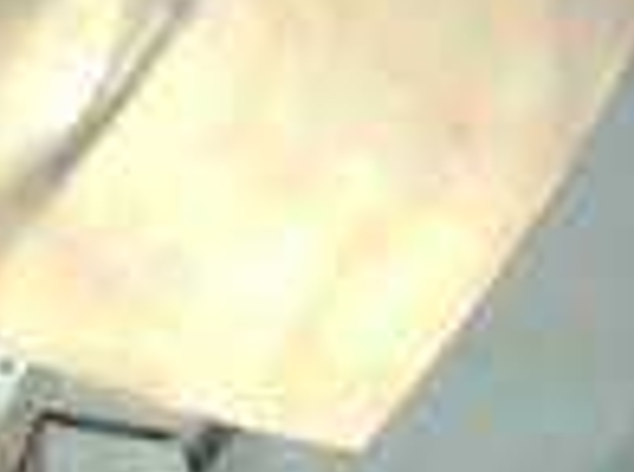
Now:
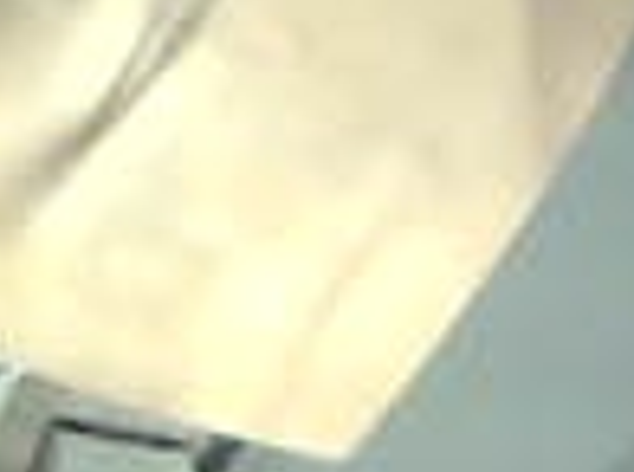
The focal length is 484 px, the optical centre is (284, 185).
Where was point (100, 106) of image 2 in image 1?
[118, 77]
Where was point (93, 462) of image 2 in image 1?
[84, 454]
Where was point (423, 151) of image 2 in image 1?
[451, 136]
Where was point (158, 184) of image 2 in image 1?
[184, 164]
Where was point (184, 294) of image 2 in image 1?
[205, 282]
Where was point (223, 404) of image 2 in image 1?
[233, 398]
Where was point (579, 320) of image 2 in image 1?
[576, 311]
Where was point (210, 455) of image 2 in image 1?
[201, 445]
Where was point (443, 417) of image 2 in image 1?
[438, 407]
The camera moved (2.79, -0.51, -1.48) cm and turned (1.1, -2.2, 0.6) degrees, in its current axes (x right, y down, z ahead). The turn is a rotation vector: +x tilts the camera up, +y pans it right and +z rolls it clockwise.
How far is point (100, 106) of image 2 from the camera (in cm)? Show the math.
Same point in image 1: (118, 77)
Lens distortion: too large to triangulate
Estimated depth ≈ 24.3 cm
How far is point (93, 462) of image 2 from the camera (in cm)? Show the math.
Same point in image 1: (84, 454)
Lens distortion: too large to triangulate
Estimated depth ≈ 101.6 cm
